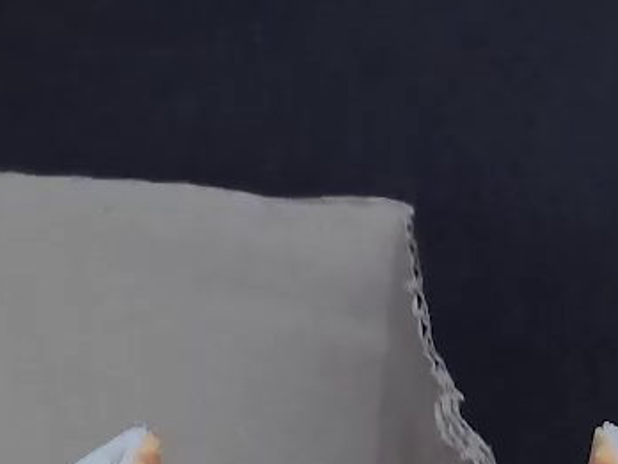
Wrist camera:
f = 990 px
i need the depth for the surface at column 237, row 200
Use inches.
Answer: roughly 7.4 inches
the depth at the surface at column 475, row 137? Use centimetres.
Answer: roughly 35.3 centimetres
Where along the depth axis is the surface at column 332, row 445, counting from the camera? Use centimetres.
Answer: roughly 18.0 centimetres
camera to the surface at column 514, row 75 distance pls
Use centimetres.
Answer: roughly 36.0 centimetres
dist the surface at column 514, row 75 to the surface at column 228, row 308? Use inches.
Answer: roughly 8.2 inches
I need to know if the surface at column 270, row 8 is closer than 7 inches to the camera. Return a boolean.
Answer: false
